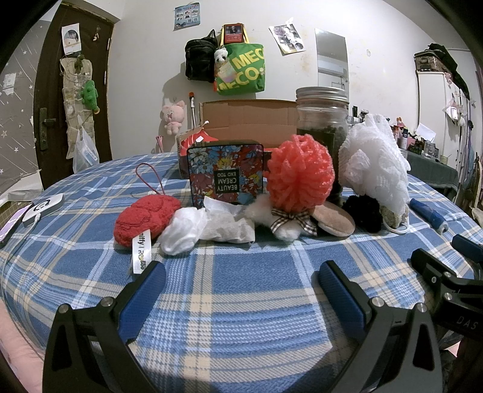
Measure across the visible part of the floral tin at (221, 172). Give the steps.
True span ~ 6.5 cm
Endpoints: (189, 175), (262, 170)
Span in pixels = sqrt((262 - 189)**2 + (175 - 170)**2) = 73 px
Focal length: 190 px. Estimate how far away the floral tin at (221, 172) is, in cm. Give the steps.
Distance from the camera = focal length * true span / span in pixels = 190 * 6.5 / 73 = 16.9 cm
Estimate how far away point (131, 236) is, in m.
0.11
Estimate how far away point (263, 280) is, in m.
0.10
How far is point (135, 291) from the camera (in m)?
0.07
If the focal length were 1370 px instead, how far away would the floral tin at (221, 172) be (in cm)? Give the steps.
Distance from the camera = focal length * true span / span in pixels = 1370 * 6.5 / 73 = 122.0 cm
